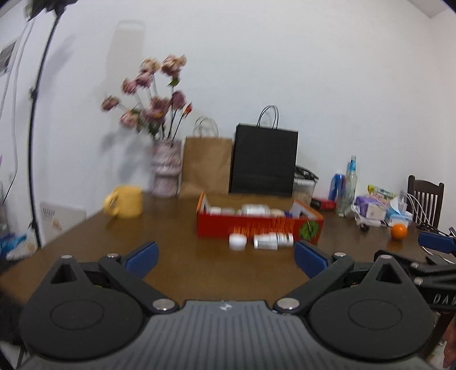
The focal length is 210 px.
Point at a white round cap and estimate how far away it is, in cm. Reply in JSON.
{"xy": [238, 240], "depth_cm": 47.9}
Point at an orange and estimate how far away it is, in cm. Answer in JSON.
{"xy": [398, 230], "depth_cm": 54.4}
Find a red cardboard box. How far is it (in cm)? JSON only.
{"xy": [306, 224], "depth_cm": 51.7}
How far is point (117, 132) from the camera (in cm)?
92.3
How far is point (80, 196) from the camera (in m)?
0.979
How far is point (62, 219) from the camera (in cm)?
99.8
